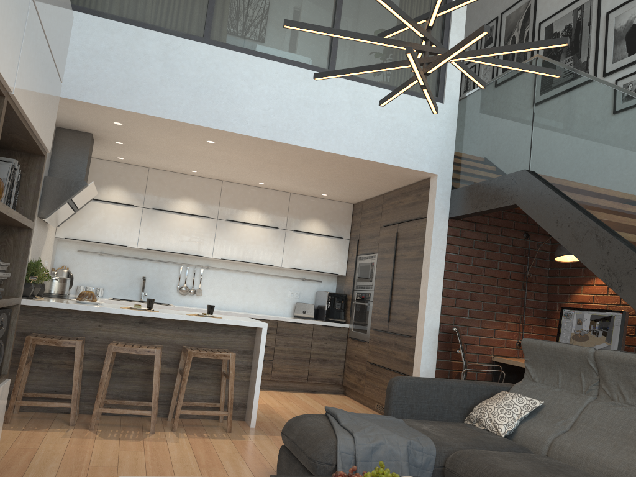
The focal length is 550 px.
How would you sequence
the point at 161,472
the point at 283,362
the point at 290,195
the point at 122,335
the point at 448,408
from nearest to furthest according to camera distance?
the point at 161,472, the point at 448,408, the point at 122,335, the point at 283,362, the point at 290,195

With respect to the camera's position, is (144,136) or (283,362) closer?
(144,136)

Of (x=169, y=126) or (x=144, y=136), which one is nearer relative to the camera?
(x=169, y=126)

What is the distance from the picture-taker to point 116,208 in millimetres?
6250

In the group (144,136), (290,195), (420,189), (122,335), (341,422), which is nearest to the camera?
(341,422)

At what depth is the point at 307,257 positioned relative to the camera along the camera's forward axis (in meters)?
6.94

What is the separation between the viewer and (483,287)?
5.32 meters

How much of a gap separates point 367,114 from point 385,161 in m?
0.46

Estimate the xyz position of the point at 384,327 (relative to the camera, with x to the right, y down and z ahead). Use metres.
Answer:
(0.70, 0.95, 5.84)

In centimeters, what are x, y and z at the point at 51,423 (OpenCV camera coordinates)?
(-191, 132, 395)

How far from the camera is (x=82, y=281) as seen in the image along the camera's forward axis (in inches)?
251

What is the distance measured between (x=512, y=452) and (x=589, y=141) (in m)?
2.14

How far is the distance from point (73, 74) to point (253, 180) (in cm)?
254

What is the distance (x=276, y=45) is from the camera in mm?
4860

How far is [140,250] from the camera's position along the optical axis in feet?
21.7

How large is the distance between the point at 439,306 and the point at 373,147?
1597mm

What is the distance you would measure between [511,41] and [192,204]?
4330 mm

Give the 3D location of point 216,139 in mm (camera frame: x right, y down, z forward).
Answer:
(-903, -881, 4899)

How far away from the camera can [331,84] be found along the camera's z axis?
195 inches

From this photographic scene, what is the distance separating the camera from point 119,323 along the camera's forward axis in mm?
4437

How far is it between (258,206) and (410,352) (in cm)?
268

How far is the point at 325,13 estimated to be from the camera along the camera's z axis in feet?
16.5

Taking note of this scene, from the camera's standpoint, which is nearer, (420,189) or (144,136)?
(144,136)
